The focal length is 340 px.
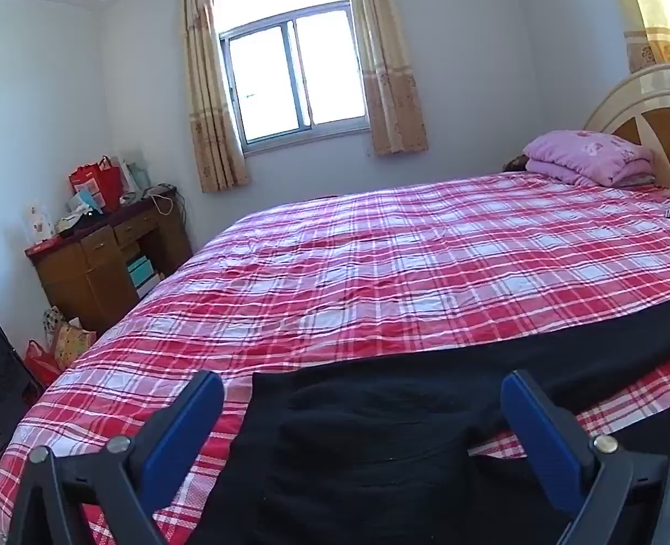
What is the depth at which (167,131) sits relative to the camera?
224.7 centimetres

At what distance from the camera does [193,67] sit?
1.95m

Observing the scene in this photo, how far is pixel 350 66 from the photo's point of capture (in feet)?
6.79

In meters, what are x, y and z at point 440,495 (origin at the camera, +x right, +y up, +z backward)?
(0.080, -0.177, -0.212)

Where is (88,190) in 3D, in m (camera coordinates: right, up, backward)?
(-1.713, 0.557, -1.787)

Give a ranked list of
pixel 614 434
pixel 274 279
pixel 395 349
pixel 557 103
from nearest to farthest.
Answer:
pixel 614 434, pixel 395 349, pixel 274 279, pixel 557 103

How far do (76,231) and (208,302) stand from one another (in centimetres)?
145.8

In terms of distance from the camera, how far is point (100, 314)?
1.53m

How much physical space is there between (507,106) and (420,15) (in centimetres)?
91.6

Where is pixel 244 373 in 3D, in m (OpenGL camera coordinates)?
(-0.128, -0.139, -0.438)

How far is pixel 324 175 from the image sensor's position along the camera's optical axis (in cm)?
231.3

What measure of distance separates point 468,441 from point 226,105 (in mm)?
2451

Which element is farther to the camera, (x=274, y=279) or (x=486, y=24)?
(x=486, y=24)

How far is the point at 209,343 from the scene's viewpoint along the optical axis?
0.53m

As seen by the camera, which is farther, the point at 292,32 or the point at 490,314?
the point at 292,32

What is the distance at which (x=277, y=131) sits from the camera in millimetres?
2310

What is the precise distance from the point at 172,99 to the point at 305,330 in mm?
2505

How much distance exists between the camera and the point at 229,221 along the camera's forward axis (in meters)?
2.49

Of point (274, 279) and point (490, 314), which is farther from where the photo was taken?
point (274, 279)

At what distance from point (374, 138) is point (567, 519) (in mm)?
2227

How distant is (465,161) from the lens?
7.072 feet

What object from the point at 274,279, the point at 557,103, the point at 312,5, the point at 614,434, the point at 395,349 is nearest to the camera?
the point at 614,434

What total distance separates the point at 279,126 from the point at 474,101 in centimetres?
143.1
